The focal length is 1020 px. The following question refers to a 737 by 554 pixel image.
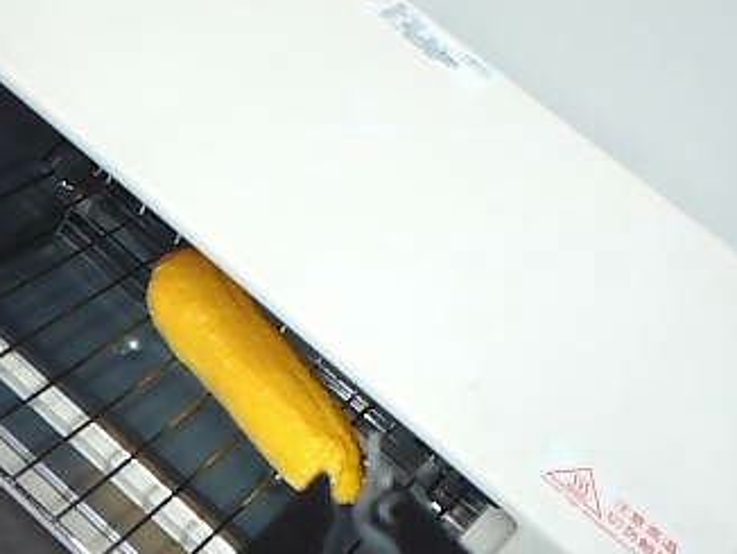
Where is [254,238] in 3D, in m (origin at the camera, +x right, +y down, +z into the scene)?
(-0.039, -0.013, 0.347)

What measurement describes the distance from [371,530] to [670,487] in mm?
253

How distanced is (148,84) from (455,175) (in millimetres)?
126

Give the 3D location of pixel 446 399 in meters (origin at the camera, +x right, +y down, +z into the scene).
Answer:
(0.025, 0.040, 0.330)

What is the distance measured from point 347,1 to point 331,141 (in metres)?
0.105

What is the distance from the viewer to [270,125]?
39.1 centimetres

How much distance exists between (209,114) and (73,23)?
6.2 centimetres

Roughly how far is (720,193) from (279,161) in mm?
511

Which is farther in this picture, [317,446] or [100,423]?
[100,423]

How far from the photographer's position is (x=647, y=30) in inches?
29.84

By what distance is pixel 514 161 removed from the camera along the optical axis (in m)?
0.438

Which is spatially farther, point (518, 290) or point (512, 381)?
point (518, 290)

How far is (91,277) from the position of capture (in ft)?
1.744

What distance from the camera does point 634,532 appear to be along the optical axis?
322 millimetres

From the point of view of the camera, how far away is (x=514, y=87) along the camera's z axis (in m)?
0.480

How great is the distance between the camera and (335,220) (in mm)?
368

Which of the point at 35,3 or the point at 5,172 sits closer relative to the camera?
the point at 35,3

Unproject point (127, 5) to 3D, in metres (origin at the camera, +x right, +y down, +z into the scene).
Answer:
(-0.095, -0.107, 0.406)

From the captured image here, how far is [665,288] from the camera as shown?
0.419 metres

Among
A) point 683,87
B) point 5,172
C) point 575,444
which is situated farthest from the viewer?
point 683,87

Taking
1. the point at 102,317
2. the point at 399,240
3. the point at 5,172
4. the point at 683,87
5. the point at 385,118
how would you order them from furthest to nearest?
1. the point at 683,87
2. the point at 102,317
3. the point at 5,172
4. the point at 385,118
5. the point at 399,240

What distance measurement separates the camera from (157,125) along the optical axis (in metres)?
0.367

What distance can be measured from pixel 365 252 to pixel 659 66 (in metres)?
0.480
